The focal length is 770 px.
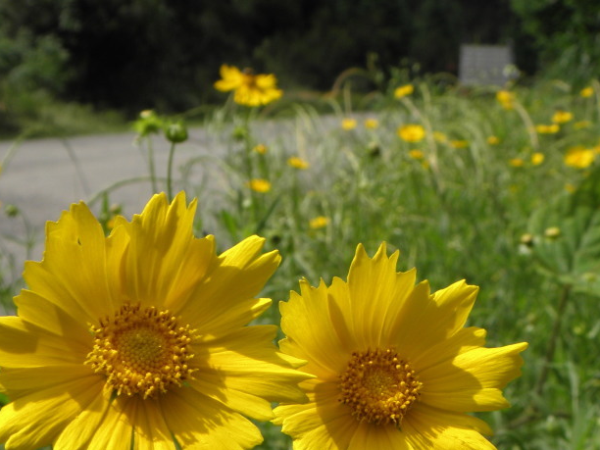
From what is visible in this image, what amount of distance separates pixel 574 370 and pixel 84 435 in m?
0.90

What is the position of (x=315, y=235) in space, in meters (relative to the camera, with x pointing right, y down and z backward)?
(0.04, 0.03, -2.05)

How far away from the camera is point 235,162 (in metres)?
2.58

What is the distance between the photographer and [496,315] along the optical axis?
1719mm

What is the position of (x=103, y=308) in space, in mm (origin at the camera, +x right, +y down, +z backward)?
(-145, 62, -587)

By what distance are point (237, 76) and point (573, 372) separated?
140 cm

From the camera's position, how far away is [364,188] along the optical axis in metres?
2.01

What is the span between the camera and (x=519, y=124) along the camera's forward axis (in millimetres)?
4563

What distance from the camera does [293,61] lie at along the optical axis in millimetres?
18487

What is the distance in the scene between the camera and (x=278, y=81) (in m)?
16.1

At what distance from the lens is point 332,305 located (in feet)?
1.90

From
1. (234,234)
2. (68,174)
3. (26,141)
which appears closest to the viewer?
(234,234)

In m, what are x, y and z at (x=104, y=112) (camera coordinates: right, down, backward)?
(-2.94, -1.71, -11.95)

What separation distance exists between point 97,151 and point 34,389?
6.07 metres

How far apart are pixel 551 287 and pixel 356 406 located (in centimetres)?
154

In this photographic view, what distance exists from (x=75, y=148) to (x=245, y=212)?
5.14 metres

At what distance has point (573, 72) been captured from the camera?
8.38 meters

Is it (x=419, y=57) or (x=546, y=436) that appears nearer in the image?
(x=546, y=436)

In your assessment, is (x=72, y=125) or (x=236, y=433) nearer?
(x=236, y=433)

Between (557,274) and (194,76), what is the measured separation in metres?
14.5

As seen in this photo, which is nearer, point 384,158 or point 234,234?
point 234,234

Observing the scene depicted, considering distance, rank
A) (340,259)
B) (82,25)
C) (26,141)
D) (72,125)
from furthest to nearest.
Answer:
(82,25) → (72,125) → (26,141) → (340,259)

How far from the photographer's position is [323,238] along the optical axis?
199 centimetres
